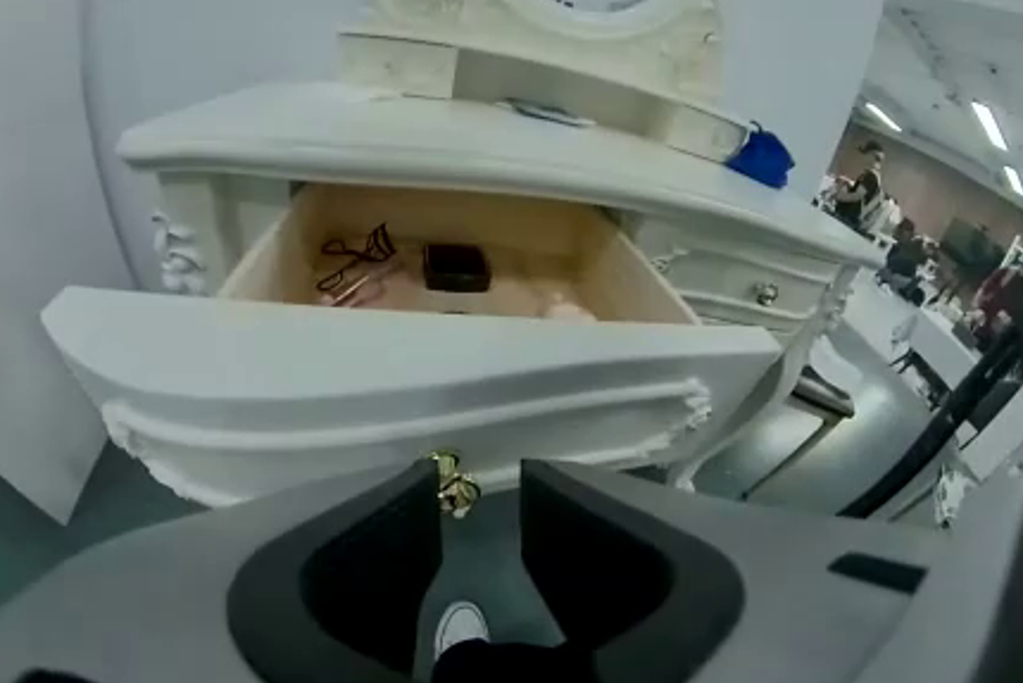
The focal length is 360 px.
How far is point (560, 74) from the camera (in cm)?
54.5
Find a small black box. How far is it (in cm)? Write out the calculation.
Position in the image: (455, 265)
Edge pixels: (422, 267), (488, 267)
Apparent span = 488 − 422 = 66 px
Physical span ≈ 6.6 cm
Depth = focal length × physical span / apparent span = 360 × 6.6 / 66 = 36.0 cm
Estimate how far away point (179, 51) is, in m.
0.481
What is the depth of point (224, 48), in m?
0.499
